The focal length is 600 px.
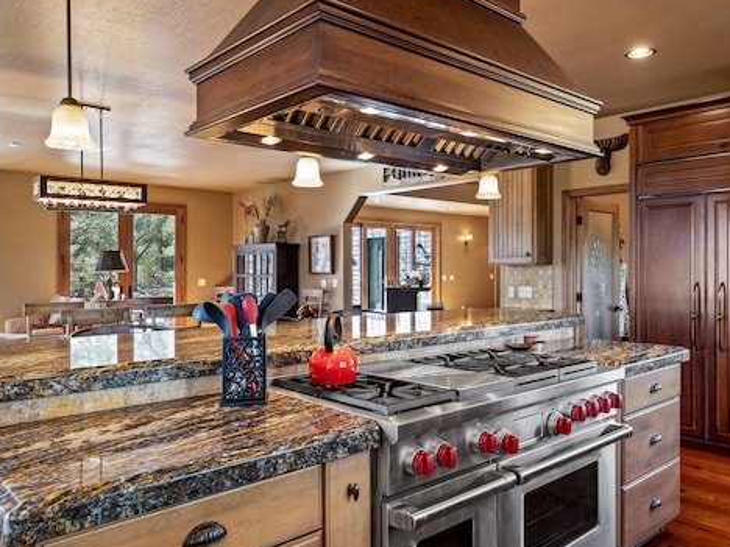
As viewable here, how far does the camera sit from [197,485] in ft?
3.93

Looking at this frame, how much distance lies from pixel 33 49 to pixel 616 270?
525 cm

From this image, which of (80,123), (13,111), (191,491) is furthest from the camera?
(13,111)

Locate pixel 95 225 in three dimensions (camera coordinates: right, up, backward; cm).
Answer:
(-406, 74, -949)

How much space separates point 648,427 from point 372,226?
8828mm

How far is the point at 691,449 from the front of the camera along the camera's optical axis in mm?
3994

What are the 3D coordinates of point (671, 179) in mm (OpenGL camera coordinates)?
(2115, 646, -4008)

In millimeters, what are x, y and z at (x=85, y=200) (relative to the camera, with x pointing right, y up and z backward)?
(-2595, 685, -5840)

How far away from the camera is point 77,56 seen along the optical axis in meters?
3.84

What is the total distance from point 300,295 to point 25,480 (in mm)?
8032

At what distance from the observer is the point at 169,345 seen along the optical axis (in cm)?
217

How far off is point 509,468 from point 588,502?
1.93 feet

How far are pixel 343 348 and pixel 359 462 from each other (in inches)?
23.8

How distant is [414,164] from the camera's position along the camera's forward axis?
101 inches

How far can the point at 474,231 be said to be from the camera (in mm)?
12767

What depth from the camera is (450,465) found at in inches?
62.1

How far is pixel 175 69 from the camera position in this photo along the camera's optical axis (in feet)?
13.5

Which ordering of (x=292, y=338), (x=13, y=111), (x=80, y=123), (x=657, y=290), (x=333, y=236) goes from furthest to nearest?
(x=333, y=236) > (x=13, y=111) > (x=657, y=290) > (x=80, y=123) > (x=292, y=338)

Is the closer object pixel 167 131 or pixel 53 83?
pixel 53 83

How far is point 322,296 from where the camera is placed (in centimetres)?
866

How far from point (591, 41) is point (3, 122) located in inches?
196

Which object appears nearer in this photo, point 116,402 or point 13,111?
point 116,402

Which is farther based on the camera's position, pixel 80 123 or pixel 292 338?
pixel 80 123
